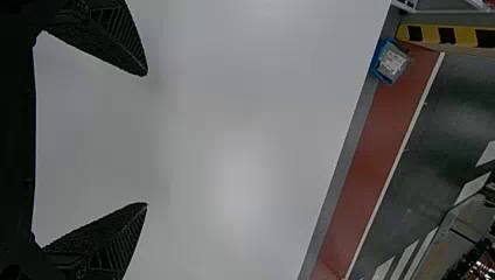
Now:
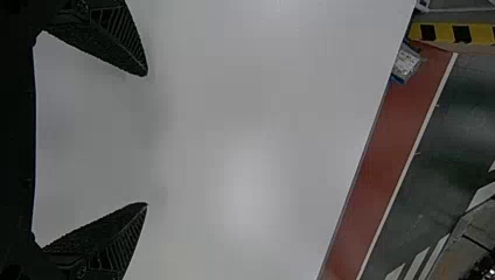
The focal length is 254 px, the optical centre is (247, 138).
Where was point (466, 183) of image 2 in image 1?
[454, 178]
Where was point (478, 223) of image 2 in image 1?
[464, 217]
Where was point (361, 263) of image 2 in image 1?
[352, 256]
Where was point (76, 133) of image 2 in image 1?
[75, 145]
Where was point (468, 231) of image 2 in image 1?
[456, 225]
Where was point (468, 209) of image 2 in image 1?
[456, 203]
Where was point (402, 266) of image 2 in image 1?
[392, 259]
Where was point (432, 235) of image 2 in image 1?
[421, 228]
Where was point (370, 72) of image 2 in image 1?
[343, 84]
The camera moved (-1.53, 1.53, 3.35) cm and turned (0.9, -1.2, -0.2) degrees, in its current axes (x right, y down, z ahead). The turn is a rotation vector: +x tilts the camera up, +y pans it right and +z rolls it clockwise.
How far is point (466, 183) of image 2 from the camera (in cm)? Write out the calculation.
In image 1: (454, 178)
Lens distortion: small
Corrected for the turn = (454, 178) rotated by (-0.9, 1.2, 0.2) degrees = (463, 184)
Disparity in x = 463 - 466 = -3 px, too small to triangulate
Depth by eye ≈ 438.2 cm
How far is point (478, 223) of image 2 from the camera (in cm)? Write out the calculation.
In image 1: (464, 217)
Lens distortion: small
Corrected for the turn = (464, 217) rotated by (-0.9, 1.2, 0.2) degrees = (474, 224)
Disparity in x = 474 - 478 = -4 px, too small to triangulate
Depth by eye ≈ 574.6 cm
